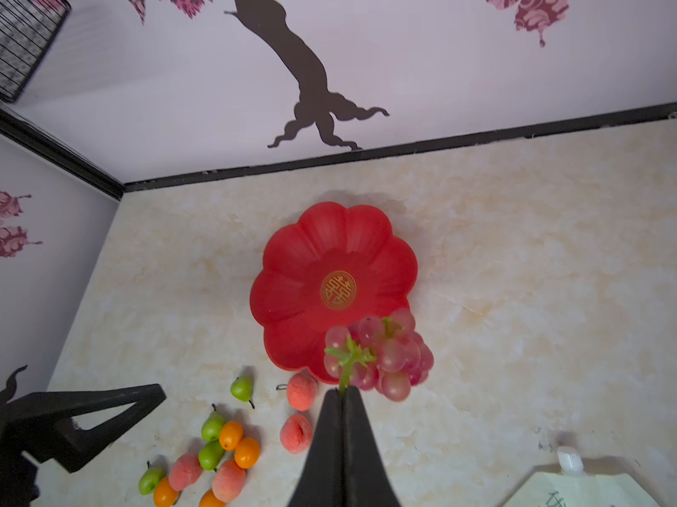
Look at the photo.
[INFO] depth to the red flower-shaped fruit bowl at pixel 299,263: 19.2 inches.
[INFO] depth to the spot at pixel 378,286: 17.4 inches.
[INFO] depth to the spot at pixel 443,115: 19.4 inches.
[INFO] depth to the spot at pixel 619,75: 16.0 inches.
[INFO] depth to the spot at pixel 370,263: 18.1 inches.
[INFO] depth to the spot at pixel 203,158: 25.4 inches.
